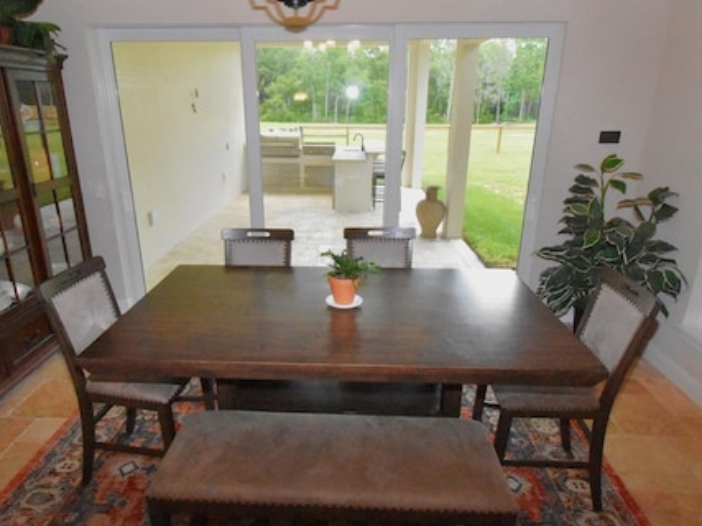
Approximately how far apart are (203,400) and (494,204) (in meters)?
2.78

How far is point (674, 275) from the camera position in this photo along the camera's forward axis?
9.00 feet

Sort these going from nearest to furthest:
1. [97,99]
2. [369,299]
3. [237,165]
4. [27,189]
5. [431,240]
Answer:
[369,299], [27,189], [97,99], [431,240], [237,165]

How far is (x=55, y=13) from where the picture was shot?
3.03 metres

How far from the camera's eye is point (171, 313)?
1.92m

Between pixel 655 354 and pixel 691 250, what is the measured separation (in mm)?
752

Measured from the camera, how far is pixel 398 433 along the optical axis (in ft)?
5.31

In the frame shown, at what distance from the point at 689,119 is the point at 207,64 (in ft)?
15.5

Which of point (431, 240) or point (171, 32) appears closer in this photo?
point (171, 32)

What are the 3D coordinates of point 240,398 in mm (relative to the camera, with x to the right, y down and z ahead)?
(-526, 642, 2176)

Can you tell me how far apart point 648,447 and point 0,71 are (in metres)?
3.97

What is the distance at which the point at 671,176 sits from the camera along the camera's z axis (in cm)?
301

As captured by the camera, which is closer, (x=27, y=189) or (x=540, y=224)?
(x=27, y=189)

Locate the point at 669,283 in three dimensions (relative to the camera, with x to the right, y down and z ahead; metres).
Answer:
(1.79, 0.12, 2.74)

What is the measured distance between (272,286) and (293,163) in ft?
6.88

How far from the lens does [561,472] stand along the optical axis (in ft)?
7.16

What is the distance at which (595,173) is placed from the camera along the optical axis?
3337 millimetres

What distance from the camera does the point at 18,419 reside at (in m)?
2.41

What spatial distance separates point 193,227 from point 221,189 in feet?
2.50

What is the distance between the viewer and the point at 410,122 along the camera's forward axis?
11.9ft

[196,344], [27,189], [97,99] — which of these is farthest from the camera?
[97,99]

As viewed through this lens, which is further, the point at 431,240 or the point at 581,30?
the point at 431,240

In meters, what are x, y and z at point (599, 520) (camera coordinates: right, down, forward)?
(1.00, 1.04, 1.94)
